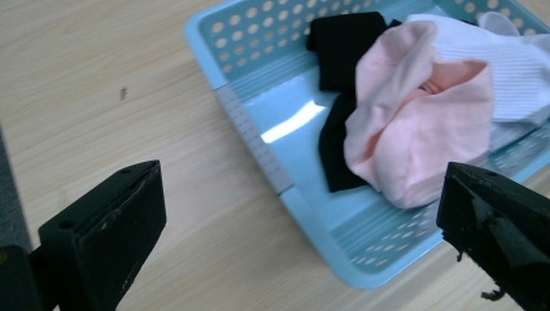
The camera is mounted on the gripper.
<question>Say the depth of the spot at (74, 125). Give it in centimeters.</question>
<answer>26.1</answer>
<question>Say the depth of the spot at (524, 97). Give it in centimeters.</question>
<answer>24.1</answer>
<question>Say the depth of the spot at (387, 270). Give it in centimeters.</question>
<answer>14.2</answer>
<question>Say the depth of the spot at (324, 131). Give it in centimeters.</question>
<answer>24.5</answer>
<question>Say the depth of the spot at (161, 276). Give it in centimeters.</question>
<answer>21.6</answer>
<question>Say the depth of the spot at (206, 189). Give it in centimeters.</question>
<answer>24.2</answer>
